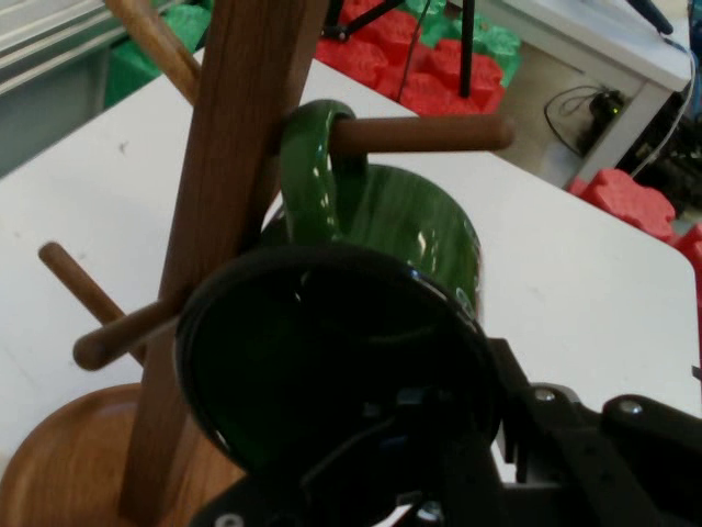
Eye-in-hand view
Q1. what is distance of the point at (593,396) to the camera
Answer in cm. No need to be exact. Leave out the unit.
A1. 55

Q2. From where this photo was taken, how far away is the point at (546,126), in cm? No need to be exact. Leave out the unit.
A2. 214

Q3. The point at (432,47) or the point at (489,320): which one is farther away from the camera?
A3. point at (432,47)

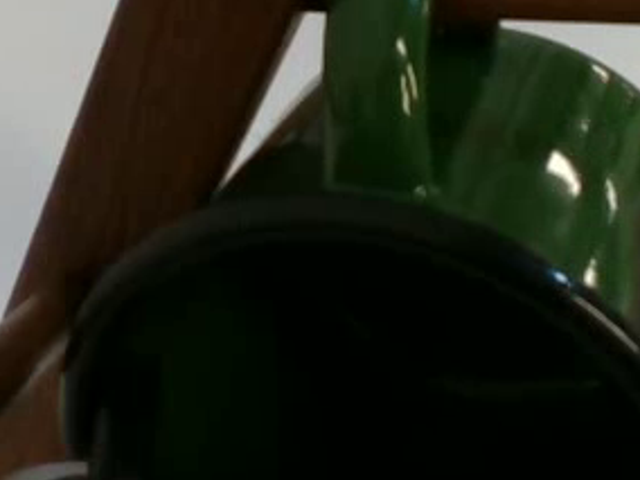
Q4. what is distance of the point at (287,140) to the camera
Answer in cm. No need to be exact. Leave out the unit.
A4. 20

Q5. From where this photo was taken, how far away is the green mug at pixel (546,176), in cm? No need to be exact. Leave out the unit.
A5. 19

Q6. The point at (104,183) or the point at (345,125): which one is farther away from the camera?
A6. point at (104,183)

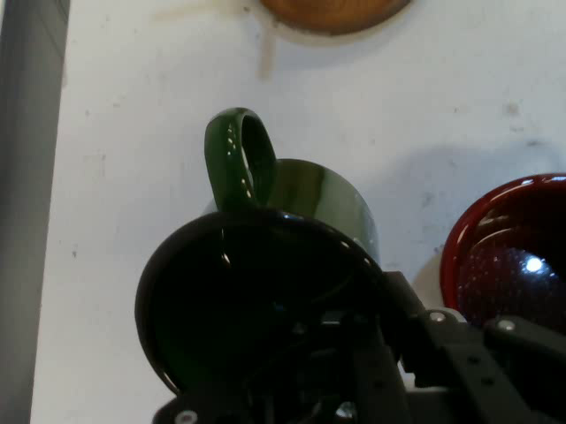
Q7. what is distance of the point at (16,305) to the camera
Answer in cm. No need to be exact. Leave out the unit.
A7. 42

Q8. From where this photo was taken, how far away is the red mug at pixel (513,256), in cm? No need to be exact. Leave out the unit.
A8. 32

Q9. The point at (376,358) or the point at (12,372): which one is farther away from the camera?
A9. point at (12,372)

